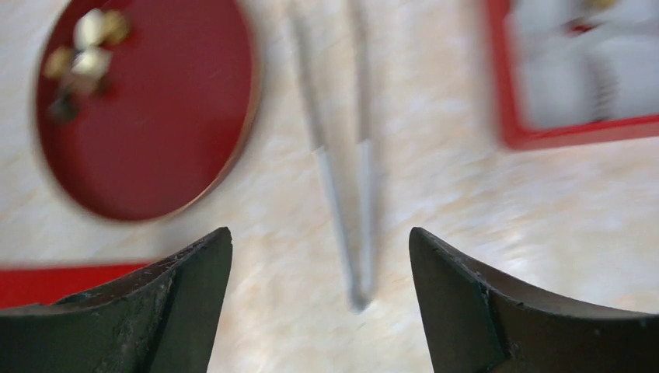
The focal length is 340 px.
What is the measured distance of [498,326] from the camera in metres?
0.073

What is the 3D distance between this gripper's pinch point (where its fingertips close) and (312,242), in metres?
0.174

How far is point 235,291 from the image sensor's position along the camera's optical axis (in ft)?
1.109

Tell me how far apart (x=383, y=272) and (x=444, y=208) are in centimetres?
7.7

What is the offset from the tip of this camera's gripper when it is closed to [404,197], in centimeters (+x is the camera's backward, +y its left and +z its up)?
(-15.1, -7.1, 1.2)

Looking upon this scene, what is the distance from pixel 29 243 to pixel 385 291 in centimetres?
44.5

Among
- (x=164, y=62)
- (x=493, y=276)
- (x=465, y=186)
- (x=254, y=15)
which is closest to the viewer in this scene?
(x=493, y=276)

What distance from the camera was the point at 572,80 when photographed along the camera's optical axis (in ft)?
0.884

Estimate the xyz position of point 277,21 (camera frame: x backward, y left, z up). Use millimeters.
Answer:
(-347, 55, 174)

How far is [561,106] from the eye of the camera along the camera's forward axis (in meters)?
0.270

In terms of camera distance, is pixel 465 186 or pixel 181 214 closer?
pixel 465 186

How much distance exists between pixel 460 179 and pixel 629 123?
0.115 m

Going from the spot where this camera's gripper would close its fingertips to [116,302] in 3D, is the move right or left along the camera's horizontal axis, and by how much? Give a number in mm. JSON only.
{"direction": "left", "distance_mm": 41}

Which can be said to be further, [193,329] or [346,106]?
[346,106]

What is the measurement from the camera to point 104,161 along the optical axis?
1.288 feet

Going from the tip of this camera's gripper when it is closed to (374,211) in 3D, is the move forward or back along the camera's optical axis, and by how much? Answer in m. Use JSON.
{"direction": "forward", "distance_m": 0.157}

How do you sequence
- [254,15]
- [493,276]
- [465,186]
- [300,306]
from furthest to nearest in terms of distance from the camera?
[254,15] → [300,306] → [465,186] → [493,276]

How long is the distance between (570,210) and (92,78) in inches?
19.93

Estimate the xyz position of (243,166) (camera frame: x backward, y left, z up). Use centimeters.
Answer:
(-34.6, 8.9, 2.3)

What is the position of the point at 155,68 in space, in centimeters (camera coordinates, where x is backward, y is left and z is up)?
(-38.4, 20.1, 13.8)

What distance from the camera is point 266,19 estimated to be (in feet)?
1.150

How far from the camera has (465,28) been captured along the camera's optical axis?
0.971 feet

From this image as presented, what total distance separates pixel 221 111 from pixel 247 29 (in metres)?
0.088

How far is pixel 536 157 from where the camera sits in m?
0.273

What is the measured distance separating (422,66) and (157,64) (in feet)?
0.968

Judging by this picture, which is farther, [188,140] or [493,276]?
[188,140]

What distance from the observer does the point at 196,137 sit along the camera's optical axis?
0.359 metres
